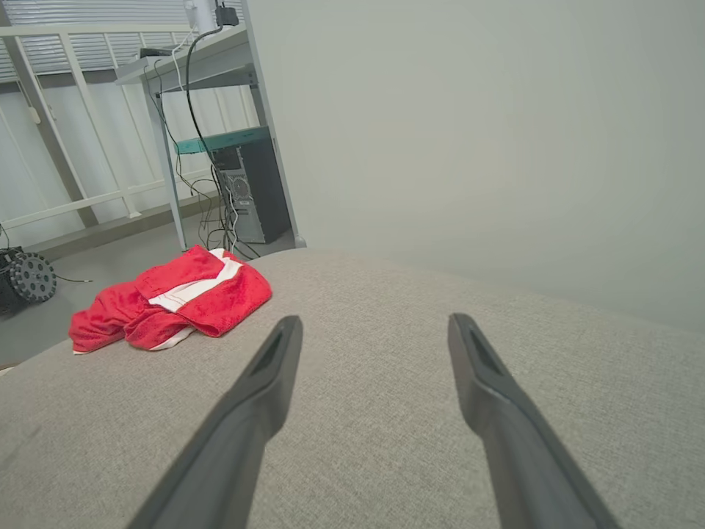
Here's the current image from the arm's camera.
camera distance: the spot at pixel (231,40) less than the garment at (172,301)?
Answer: No
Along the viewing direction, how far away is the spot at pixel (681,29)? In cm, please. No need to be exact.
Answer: The camera is 40 centimetres from the spot at pixel (681,29).
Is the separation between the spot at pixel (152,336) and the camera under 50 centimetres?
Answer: Yes
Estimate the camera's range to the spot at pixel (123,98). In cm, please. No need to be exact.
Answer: It's roughly 210 centimetres from the lens.
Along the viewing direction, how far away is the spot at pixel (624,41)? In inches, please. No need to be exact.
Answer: Somewhere near 17 inches.
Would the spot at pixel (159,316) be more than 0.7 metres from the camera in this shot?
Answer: No
